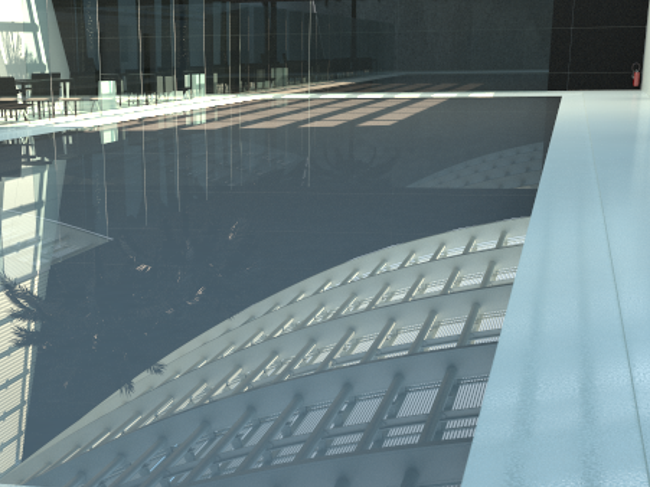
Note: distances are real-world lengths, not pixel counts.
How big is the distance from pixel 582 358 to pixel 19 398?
2.42m

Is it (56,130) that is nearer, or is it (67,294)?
(67,294)

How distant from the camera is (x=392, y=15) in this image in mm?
39640

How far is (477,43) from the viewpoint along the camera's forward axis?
39297mm

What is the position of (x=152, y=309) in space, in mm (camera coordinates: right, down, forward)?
(-923, 340, 6769)

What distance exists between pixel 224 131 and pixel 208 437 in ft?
60.4

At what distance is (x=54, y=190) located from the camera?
42.5 feet

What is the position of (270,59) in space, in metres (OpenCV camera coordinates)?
(-1.73, -5.46, 40.44)

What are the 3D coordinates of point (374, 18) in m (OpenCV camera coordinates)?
(1.37, -6.48, 39.73)

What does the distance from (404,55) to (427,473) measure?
119ft

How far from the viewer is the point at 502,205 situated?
37.5 feet

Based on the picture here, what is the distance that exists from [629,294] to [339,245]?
8.63 ft

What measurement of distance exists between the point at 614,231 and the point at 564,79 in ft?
104

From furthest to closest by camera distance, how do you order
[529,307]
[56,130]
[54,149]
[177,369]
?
[56,130] > [54,149] > [529,307] > [177,369]

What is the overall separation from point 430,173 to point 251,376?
9.35 meters

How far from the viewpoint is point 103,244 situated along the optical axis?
919 cm

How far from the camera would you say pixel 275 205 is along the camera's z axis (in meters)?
11.5

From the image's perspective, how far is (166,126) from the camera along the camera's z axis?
80.8ft

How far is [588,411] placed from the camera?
471cm

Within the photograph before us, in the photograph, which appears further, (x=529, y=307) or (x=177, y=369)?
(x=529, y=307)

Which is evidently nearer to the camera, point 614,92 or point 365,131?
point 365,131

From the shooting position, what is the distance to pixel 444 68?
3957cm

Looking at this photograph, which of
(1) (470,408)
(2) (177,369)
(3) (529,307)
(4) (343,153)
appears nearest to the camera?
(1) (470,408)
